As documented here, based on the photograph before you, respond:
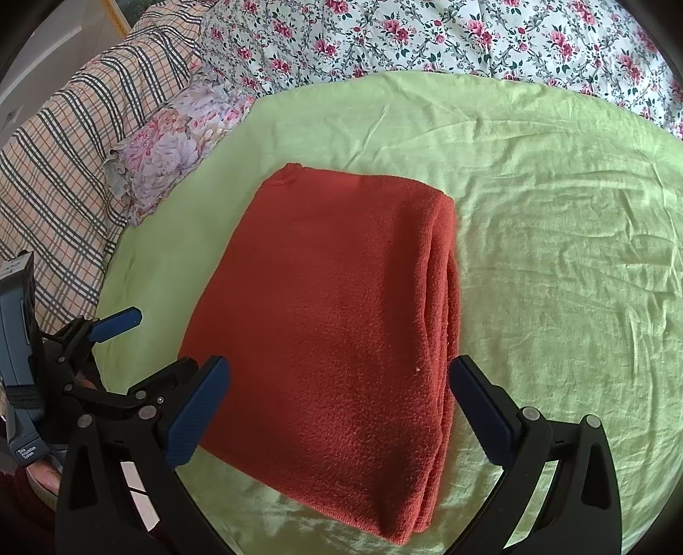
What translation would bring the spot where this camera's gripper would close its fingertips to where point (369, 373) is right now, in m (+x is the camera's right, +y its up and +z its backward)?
(0.017, -0.014, -0.015)

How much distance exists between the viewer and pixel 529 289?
6.43 inches

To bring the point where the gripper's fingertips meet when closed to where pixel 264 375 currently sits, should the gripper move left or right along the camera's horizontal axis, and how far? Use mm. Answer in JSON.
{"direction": "left", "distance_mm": 52}

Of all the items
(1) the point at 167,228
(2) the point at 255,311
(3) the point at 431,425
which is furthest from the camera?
(1) the point at 167,228

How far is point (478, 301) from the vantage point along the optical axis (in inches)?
7.10

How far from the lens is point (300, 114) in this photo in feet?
1.32

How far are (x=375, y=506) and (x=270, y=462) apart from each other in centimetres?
7.2

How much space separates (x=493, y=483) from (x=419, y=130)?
0.38m

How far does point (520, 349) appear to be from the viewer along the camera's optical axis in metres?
0.14

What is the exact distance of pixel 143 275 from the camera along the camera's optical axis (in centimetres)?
35.9

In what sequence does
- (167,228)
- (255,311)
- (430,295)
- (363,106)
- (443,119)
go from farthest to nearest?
(167,228) > (363,106) > (443,119) > (255,311) > (430,295)

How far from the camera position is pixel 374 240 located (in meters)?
0.20

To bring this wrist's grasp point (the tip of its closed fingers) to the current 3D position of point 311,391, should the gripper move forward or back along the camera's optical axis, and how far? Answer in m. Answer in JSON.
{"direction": "forward", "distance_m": 0.023}

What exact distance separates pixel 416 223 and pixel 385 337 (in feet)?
0.30

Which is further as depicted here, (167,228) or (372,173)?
(167,228)

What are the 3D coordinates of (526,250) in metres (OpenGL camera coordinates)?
(0.159, 0.029, -0.181)

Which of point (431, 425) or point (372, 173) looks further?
point (372, 173)

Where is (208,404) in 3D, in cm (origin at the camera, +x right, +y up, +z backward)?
(-4.9, -4.5, -8.3)

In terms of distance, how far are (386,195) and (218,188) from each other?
13.00 inches

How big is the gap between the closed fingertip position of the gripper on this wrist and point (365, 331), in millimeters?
38

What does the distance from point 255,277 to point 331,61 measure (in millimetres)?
463

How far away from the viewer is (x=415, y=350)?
14.1 cm

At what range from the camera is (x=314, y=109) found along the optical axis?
38.7 cm

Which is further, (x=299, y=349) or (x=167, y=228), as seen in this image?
(x=167, y=228)

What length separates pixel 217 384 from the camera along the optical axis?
9.3 centimetres

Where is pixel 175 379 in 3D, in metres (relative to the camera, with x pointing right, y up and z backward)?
(-0.076, -0.045, -0.101)

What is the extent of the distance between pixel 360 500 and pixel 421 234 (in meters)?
0.18
